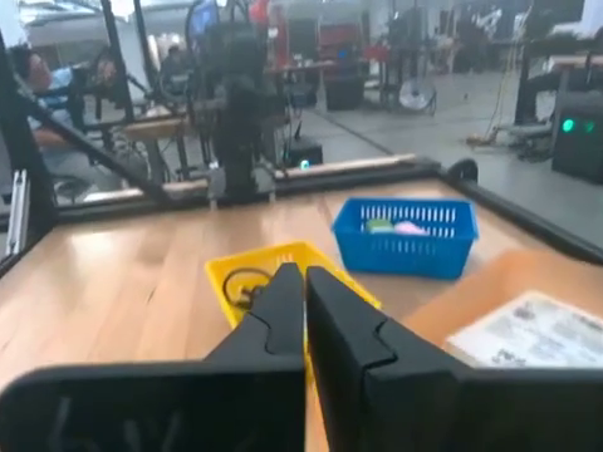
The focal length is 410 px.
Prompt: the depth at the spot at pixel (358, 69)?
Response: 4.193 metres

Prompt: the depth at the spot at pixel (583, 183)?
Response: 3.126 metres

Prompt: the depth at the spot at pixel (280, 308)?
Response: 0.080 metres

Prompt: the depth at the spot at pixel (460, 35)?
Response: 4.145 metres

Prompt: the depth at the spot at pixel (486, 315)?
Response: 0.340 metres

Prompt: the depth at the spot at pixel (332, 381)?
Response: 0.078 metres

